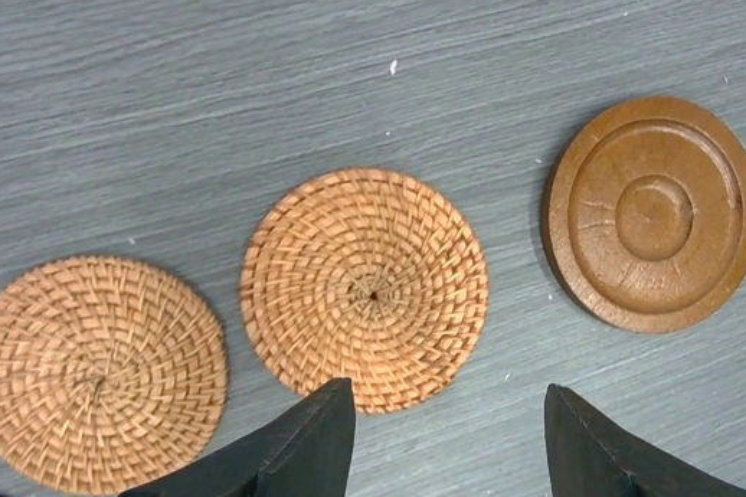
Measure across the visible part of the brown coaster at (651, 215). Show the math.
Real size ≈ 10.8 cm
Opposite edges: (621, 326), (686, 101)
Apparent size = √((686 − 621)² + (326 − 101)²) = 234 px
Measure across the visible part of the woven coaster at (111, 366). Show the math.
Real size ≈ 9.8 cm
Opposite edges: (110, 258), (110, 493)
Apparent size = 493 − 258 = 235 px
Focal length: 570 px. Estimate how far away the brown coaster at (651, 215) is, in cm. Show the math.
Depth = focal length × real size ÷ apparent size = 570 × 10.8 ÷ 234 = 26.3 cm
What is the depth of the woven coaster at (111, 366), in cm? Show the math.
Depth = focal length × real size ÷ apparent size = 570 × 9.8 ÷ 235 = 23.8 cm
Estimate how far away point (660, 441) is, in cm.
28.8
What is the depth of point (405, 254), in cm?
24.8
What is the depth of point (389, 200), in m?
0.244
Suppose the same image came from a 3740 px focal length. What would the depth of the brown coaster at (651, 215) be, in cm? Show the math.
Depth = focal length × real size ÷ apparent size = 3740 × 10.8 ÷ 234 = 172.6 cm
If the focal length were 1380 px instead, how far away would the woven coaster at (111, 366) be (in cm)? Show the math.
Depth = focal length × real size ÷ apparent size = 1380 × 9.8 ÷ 235 = 57.5 cm
